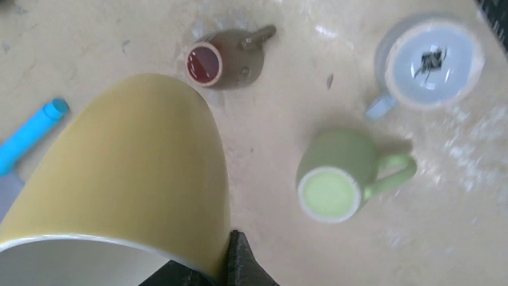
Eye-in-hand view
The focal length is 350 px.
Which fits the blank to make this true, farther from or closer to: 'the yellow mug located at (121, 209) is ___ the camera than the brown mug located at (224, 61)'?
closer to

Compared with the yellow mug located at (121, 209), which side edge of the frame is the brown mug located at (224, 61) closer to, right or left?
right

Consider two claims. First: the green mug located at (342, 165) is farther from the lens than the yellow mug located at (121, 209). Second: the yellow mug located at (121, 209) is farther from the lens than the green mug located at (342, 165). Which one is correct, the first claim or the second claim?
the first claim

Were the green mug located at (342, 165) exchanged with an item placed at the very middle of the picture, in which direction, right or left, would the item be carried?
right

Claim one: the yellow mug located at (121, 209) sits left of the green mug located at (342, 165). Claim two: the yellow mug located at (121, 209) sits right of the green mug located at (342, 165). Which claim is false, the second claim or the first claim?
the second claim

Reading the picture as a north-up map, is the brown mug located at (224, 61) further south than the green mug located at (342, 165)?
no

